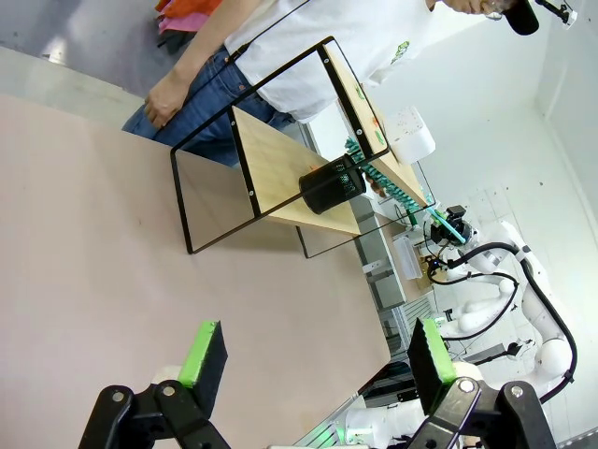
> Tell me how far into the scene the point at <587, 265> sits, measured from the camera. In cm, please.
269.9 centimeters
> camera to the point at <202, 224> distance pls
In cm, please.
60.3 centimeters
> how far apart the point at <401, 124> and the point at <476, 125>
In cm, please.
361.4 centimeters
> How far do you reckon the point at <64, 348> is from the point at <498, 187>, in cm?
400.2 centimeters
